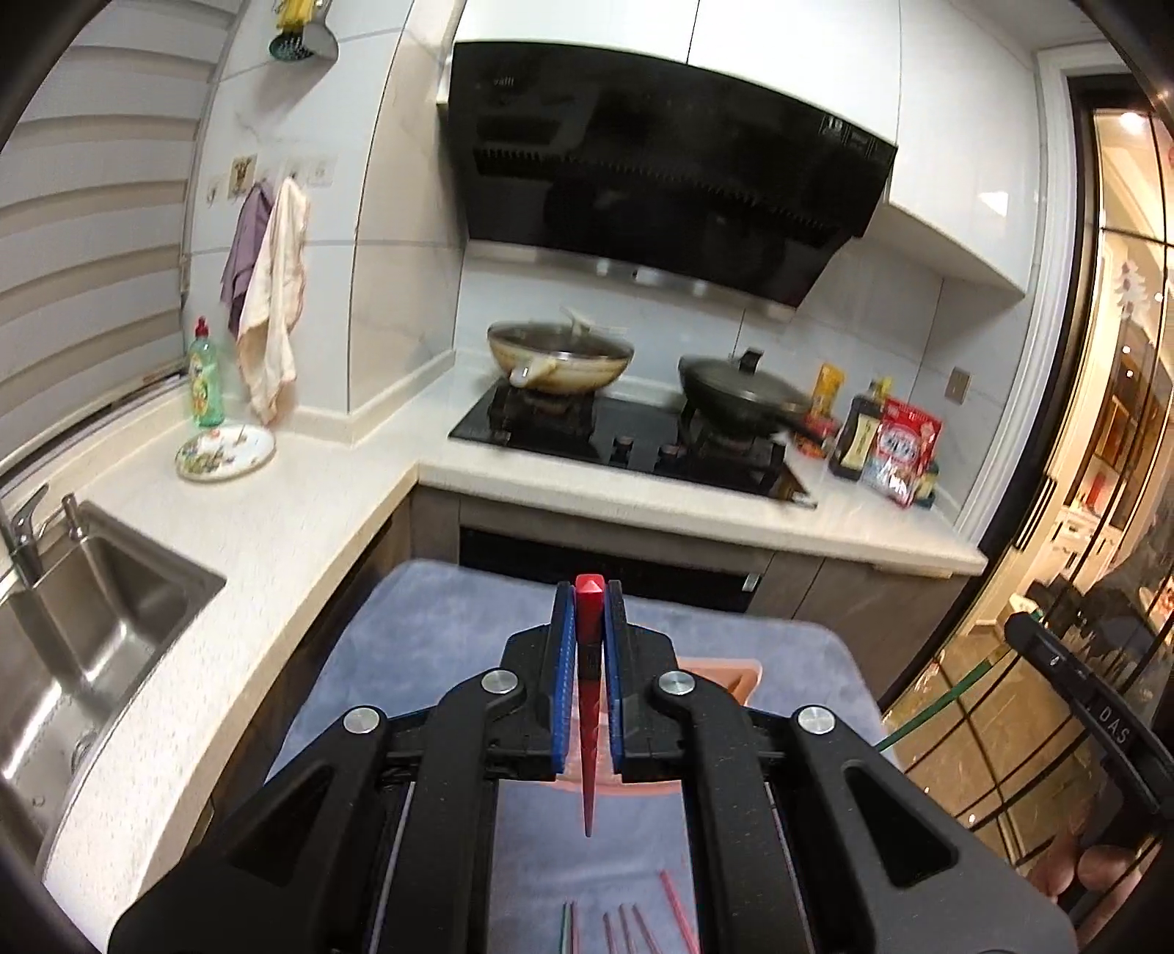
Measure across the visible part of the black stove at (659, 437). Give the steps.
True size ~ 71.3 cm
Opposite edges: (478, 402), (784, 462)
Size in pixels = sqrt((784 - 478)**2 + (462 - 402)**2) = 312 px
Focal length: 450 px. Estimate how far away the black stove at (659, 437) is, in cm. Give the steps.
Distance from the camera = focal length * true size / size in pixels = 450 * 71.3 / 312 = 102.8 cm
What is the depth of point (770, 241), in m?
0.912
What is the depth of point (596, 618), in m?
0.112
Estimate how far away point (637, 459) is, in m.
0.904
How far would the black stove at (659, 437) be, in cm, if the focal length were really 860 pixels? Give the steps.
Distance from the camera = focal length * true size / size in pixels = 860 * 71.3 / 312 = 196.5 cm
